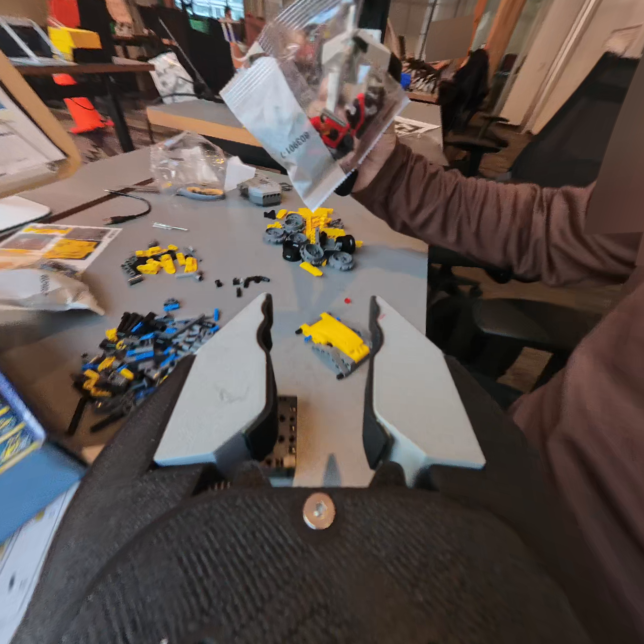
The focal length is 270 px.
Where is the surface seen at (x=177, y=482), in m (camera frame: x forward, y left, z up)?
(0.058, 0.031, -0.034)

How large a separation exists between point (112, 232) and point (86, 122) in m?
3.587

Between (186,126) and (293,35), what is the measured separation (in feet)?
2.198

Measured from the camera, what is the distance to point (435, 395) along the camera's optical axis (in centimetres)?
7.8

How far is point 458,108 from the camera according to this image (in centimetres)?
260.0

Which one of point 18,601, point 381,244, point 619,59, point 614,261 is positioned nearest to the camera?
point 18,601

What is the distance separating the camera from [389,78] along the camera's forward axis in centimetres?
21.4

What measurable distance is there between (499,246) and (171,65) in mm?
3300

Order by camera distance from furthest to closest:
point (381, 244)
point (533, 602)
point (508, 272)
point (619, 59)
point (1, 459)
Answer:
point (619, 59) > point (381, 244) > point (508, 272) > point (1, 459) > point (533, 602)

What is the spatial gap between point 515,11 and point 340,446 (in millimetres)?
4060

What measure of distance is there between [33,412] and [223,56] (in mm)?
1164

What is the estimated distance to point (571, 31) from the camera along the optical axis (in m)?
4.977

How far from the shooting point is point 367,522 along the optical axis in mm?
48

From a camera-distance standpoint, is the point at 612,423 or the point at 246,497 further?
the point at 612,423

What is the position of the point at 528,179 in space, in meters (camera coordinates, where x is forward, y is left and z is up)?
(1.069, -0.818, 0.563)

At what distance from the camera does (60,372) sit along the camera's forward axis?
9.81 inches

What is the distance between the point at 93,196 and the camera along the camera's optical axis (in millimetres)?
497

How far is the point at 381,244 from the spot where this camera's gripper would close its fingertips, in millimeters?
372

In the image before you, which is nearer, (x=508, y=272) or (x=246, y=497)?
(x=246, y=497)

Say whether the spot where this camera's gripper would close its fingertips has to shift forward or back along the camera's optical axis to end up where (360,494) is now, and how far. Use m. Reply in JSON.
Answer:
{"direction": "back", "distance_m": 0.100}

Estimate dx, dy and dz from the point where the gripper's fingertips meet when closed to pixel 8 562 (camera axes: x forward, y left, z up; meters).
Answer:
(0.007, 0.184, -0.157)

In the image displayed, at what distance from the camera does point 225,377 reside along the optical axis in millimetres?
83

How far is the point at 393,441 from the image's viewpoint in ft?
0.220

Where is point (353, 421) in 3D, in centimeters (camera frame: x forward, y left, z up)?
(24.7, -2.9, -9.1)

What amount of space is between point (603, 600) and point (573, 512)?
2.00 inches

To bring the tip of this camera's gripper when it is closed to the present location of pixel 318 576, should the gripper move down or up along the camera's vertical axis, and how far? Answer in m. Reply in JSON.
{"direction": "down", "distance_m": 0.055}

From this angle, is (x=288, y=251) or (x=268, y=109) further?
(x=288, y=251)
